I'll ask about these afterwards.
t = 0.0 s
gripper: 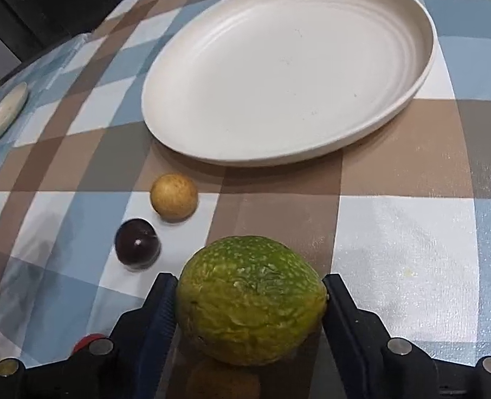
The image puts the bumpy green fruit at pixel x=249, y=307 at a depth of 0.100 m.
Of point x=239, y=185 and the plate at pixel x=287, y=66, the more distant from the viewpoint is the plate at pixel x=287, y=66.
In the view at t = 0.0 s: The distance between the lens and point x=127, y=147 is 0.248 m.
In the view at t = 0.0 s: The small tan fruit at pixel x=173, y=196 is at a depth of 0.176 m.
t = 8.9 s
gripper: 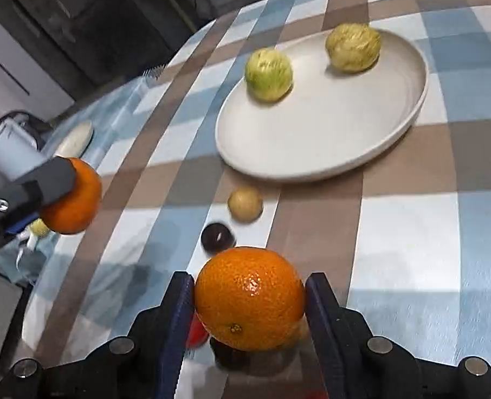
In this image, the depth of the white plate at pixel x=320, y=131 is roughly 0.280 m.
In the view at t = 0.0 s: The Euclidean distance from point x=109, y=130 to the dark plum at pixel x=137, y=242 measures 0.143 m.
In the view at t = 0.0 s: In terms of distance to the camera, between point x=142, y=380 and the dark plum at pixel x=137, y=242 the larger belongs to the dark plum at pixel x=137, y=242.
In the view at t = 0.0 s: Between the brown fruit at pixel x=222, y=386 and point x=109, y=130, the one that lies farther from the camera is point x=109, y=130.
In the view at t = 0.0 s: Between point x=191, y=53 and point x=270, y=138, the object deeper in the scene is point x=191, y=53.
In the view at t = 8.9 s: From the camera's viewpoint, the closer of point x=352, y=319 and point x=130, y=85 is point x=352, y=319.
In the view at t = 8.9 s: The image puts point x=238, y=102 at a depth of 0.341 m.
